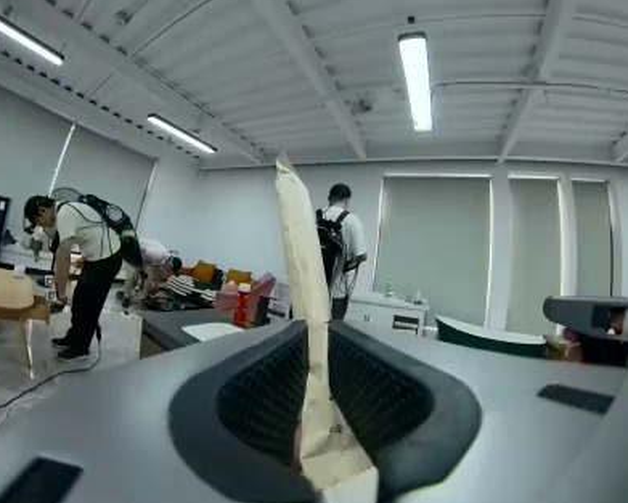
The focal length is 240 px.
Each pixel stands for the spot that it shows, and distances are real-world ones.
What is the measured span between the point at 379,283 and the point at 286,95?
9.125 feet

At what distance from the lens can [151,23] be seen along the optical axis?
1.309 metres

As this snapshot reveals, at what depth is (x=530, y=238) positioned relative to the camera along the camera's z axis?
257.3 centimetres

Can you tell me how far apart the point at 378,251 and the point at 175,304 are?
3.211 m

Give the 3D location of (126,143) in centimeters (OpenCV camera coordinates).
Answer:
(-343.5, -180.2, 346.1)

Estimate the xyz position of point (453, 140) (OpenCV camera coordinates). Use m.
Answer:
(1.891, -1.429, 2.745)

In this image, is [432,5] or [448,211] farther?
[448,211]

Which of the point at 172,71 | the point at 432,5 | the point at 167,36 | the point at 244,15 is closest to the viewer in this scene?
the point at 432,5

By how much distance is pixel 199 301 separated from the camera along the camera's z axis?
3704 mm

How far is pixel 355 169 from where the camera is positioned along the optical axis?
11.941 feet

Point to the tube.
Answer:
[299,293]

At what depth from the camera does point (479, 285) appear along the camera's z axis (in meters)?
2.914

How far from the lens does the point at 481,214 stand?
2937 millimetres

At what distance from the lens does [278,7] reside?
3.695ft

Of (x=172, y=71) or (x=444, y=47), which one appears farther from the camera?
(x=172, y=71)

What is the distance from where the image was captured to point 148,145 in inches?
149.77

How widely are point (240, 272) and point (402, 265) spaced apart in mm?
2535

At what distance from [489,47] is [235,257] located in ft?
14.892
